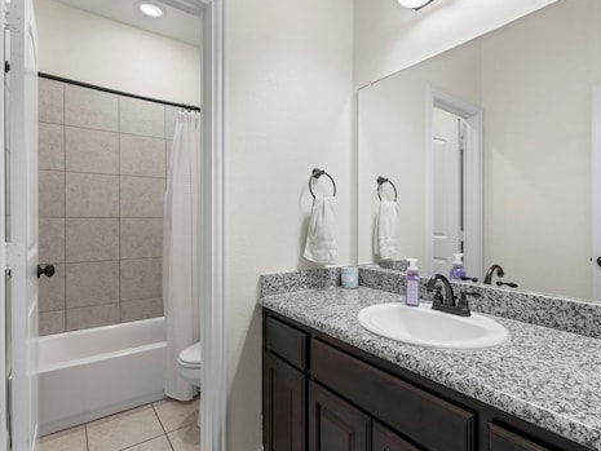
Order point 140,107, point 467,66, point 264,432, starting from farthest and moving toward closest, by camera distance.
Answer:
1. point 140,107
2. point 264,432
3. point 467,66

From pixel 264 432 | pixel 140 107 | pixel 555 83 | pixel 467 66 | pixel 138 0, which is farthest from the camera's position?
pixel 140 107

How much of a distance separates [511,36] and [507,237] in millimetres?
734

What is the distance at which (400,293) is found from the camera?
164 cm

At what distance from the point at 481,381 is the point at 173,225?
226 centimetres

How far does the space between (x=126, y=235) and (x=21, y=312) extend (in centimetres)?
173

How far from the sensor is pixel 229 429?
5.22 feet

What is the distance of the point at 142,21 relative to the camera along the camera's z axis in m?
2.75

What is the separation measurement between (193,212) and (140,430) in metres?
1.35

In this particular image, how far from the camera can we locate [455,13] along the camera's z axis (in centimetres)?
139

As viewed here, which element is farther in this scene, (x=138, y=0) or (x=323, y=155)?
(x=138, y=0)

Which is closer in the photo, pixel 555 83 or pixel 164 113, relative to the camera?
pixel 555 83

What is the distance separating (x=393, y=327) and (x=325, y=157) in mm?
947

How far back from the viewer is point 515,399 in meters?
0.64

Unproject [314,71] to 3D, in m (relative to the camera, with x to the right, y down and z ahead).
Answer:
(0.08, -0.80, 1.82)

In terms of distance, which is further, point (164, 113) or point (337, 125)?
point (164, 113)

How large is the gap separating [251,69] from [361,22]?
0.74 m

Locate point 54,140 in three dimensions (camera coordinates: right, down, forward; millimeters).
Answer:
(-1673, -592, 2627)

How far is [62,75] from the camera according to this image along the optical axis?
2.63m

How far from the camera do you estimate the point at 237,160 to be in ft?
5.21

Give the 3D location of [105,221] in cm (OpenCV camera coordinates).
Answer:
(-143, -3, 280)

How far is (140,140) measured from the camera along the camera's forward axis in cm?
294

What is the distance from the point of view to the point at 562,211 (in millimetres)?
1069
